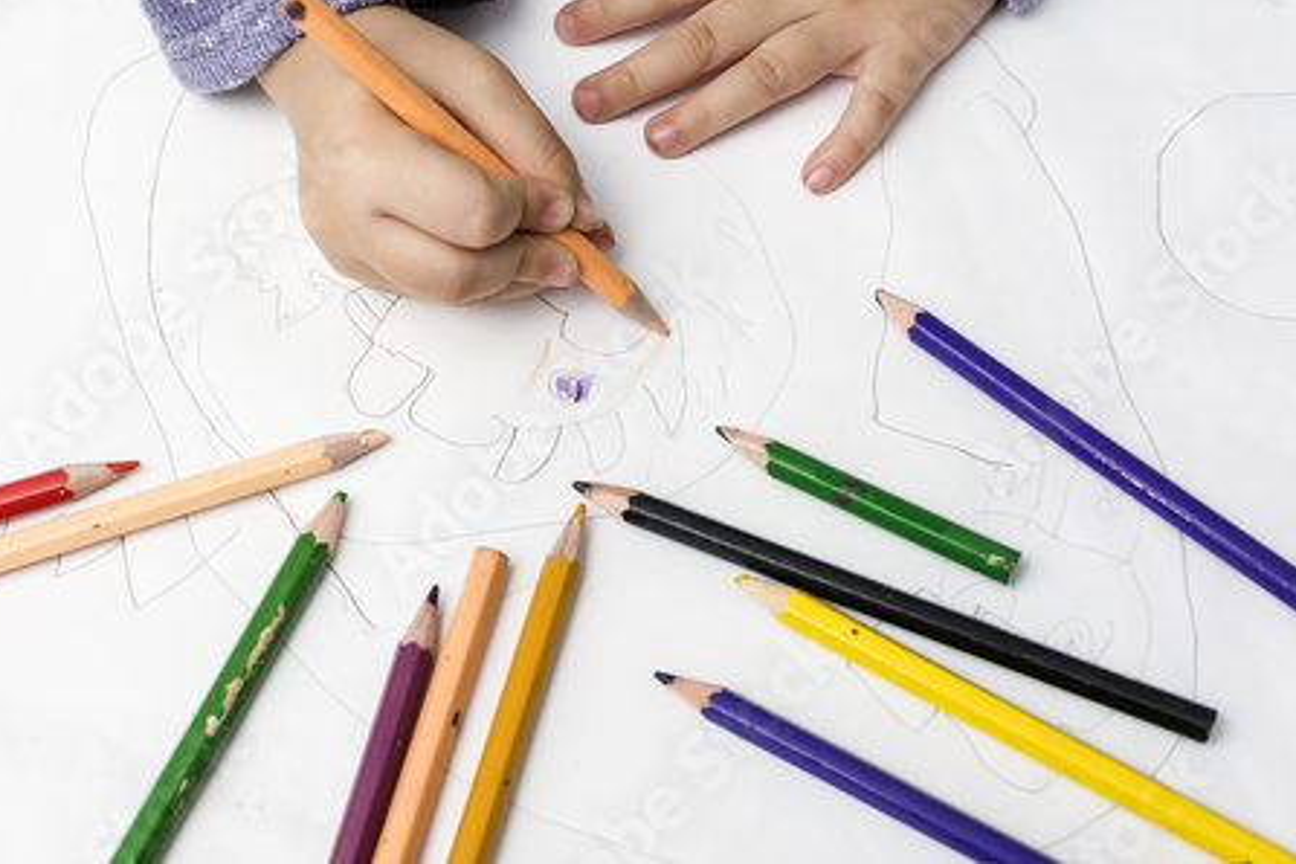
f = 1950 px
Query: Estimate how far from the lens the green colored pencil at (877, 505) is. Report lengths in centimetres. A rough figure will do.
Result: Somewhere near 44 cm.
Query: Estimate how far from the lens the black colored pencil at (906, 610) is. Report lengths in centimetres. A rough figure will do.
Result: Somewhere near 43 cm.
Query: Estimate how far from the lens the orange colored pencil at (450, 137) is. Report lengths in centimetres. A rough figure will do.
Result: Somewhere near 45 cm.
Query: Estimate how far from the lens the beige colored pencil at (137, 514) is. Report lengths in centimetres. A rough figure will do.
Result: Somewhere near 45 cm.
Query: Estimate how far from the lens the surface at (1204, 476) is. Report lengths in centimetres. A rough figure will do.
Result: Somewhere near 45 cm.
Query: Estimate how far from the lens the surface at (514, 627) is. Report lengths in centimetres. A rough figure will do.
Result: Somewhere near 44 cm.
